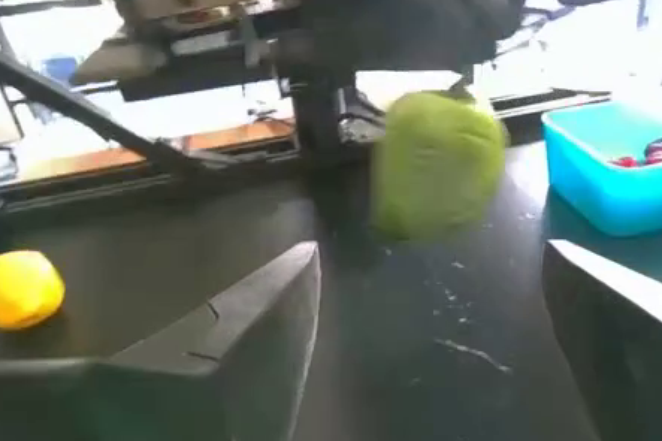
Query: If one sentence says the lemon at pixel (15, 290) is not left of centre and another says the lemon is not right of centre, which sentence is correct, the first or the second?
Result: The second.
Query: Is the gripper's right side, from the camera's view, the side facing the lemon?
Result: No.
